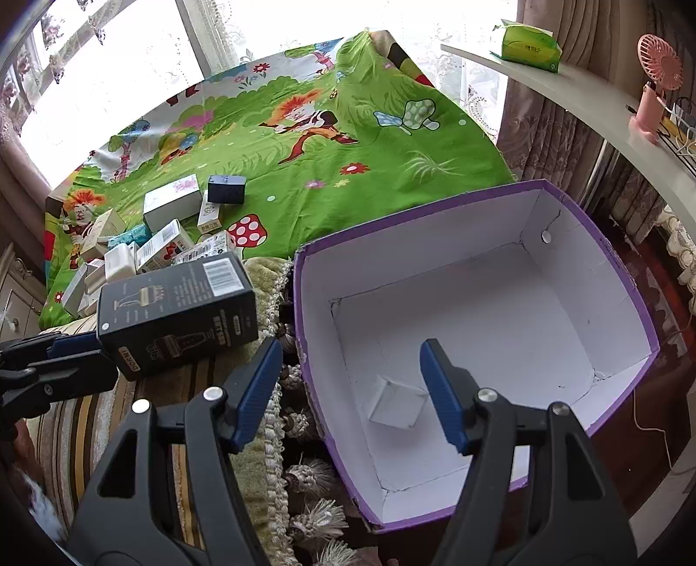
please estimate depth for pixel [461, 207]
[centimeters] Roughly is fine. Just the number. 25
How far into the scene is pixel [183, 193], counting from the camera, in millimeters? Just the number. 295
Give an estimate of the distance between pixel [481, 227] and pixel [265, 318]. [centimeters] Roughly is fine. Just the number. 26
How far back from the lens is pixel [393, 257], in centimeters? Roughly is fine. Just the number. 29
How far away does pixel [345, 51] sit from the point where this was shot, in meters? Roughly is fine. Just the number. 0.42
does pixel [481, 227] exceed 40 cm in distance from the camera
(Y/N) N
